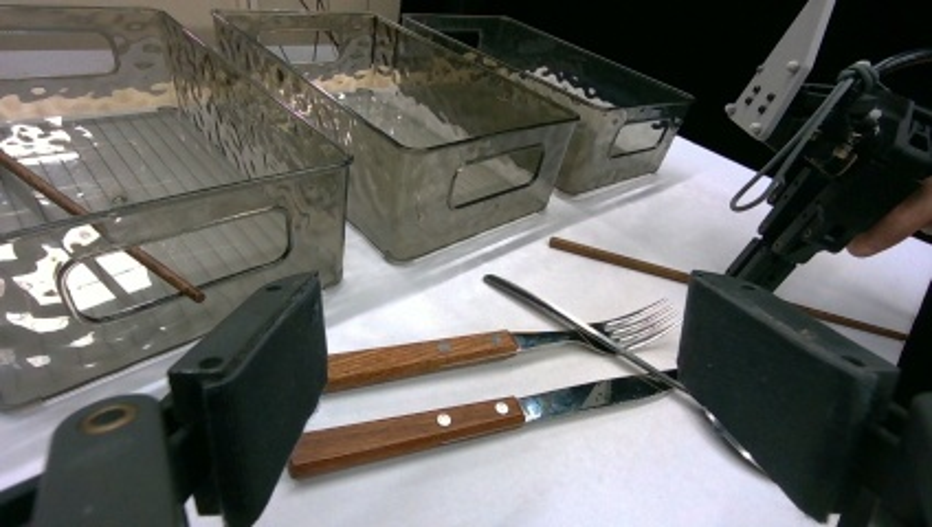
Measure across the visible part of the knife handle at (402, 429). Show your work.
Actual size ≈ 1.5 cm
Endpoints: (400, 415), (408, 454)
Size in the image = √((408 - 400)² + (454 - 415)²) = 40 px
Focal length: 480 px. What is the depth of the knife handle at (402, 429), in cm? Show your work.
Distance from the camera = focal length × actual size / size in the image = 480 × 1.5 / 40 = 18.0 cm
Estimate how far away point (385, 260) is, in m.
0.291
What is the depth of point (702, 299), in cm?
9.3
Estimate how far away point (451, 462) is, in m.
0.195
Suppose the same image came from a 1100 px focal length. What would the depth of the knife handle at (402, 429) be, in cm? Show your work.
Distance from the camera = focal length × actual size / size in the image = 1100 × 1.5 / 40 = 41.2 cm
